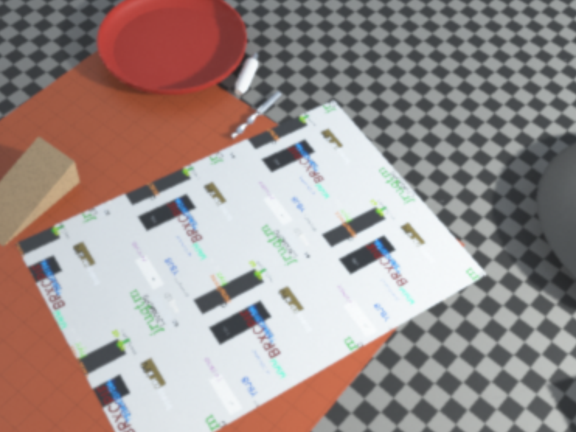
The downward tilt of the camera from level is 55°.
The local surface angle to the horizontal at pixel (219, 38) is 0°.
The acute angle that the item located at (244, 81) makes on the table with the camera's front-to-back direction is 13°.
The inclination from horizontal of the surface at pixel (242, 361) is 0°.
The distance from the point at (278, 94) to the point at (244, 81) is 0.032 meters.
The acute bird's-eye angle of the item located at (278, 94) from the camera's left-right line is 53°.
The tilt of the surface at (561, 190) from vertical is 61°.
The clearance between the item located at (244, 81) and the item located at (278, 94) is 0.021 meters.
